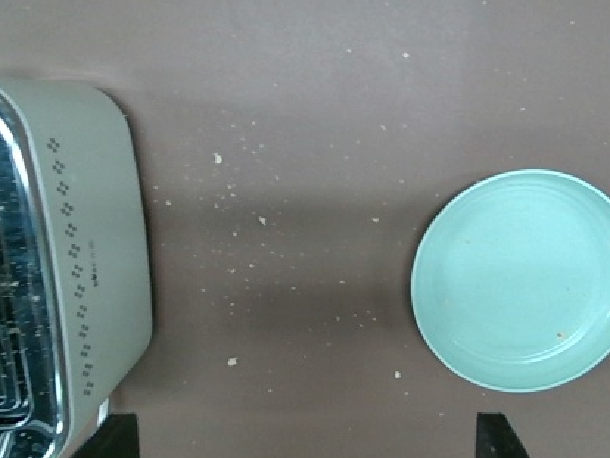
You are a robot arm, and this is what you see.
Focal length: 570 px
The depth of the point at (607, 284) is 48.8 centimetres.
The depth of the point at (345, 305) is 51.6 centimetres.
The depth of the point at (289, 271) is 51.2 centimetres.
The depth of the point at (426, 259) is 48.9 centimetres.
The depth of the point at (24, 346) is 34.0 centimetres.
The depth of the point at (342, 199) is 49.6 centimetres.
